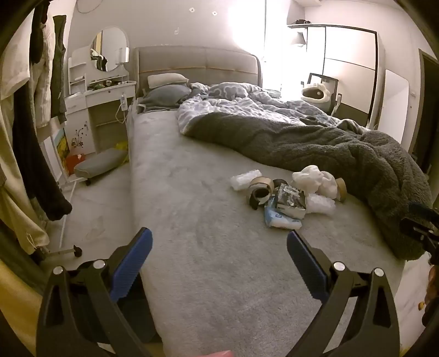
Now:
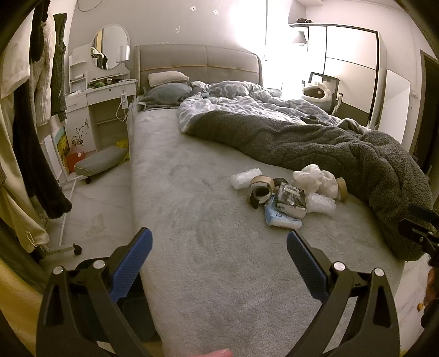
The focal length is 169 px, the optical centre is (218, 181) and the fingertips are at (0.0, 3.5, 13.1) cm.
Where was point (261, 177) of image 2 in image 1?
[260, 178]
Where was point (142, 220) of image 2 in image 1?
[142, 222]
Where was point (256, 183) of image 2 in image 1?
[255, 185]
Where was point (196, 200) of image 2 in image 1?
[195, 202]
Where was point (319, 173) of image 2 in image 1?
[318, 174]
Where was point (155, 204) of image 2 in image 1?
[154, 206]
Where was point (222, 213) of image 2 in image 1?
[221, 214]
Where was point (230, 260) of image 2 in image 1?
[230, 261]
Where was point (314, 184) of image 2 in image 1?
[313, 185]
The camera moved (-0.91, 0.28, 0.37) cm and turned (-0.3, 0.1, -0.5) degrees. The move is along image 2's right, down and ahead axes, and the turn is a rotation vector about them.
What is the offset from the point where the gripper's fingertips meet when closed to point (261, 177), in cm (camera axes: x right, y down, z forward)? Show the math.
Same point in image 1: (260, 178)
Lens distortion: small
With the camera's turn undone = (260, 178) rotated by (0.3, -0.1, 0.5) degrees = (260, 177)
Disparity in x = 260 - 261 = -1 px, too small to triangulate
Depth ≈ 28.3 cm
Right of the camera ≈ 7.3 cm
Down from the camera ≈ -0.8 cm
From the fingertips = (right, down, depth) - fingertips = (7.3, -0.8, 28.3) - (0.0, 3.5, 13.1) = (7.3, -4.3, 15.2) cm
Between the fingers? no
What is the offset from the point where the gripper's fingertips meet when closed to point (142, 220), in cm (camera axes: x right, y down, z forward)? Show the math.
Same point in image 1: (142, 222)
Lens distortion: small
With the camera's turn undone = (142, 222) rotated by (0.3, -0.1, 0.5) degrees = (141, 220)
Disparity in x = 141 - 142 = -1 px, too small to triangulate
Depth ≈ 26.9 cm
Right of the camera ≈ -13.1 cm
Down from the camera ≈ 6.7 cm
From the fingertips = (right, down, depth) - fingertips = (-13.1, 6.7, 26.9) - (0.0, 3.5, 13.1) = (-13.1, 3.2, 13.8) cm
Between the fingers? no
